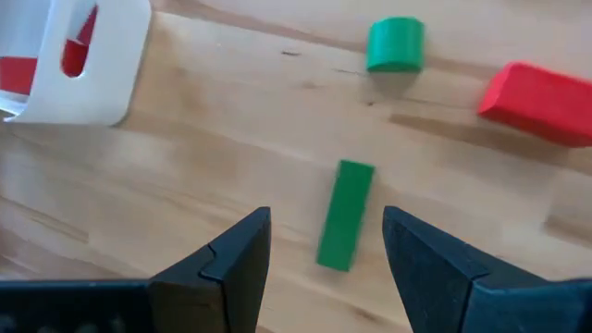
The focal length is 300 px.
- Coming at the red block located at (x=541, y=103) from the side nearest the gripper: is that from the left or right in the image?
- left
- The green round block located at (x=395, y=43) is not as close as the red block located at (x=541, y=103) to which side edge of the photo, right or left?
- right
